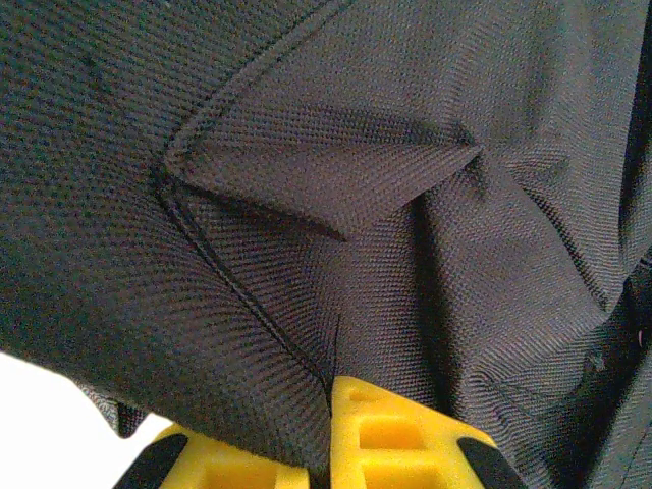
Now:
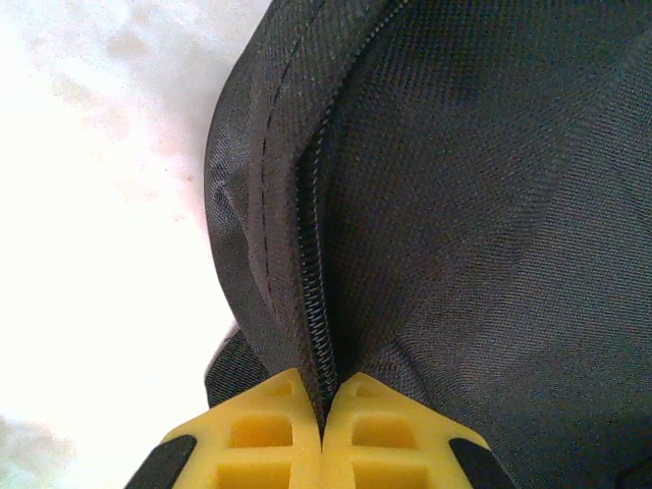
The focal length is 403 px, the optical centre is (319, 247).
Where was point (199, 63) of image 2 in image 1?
out of view
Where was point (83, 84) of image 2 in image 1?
out of view
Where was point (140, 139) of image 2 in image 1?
out of view
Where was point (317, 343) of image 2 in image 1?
moved
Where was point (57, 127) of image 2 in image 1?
out of view
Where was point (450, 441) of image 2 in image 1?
on the gripper
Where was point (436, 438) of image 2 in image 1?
on the gripper
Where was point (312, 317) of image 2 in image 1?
moved
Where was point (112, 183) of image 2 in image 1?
out of view
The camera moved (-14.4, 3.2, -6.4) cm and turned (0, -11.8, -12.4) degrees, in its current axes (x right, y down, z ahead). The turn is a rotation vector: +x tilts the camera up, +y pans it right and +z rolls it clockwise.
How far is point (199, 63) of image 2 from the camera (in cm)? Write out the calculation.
In image 1: out of view, so can't triangulate
Depth by eye ≈ 16.2 cm
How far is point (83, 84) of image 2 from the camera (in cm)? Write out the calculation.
In image 1: out of view, so can't triangulate
Depth by eye ≈ 15.1 cm
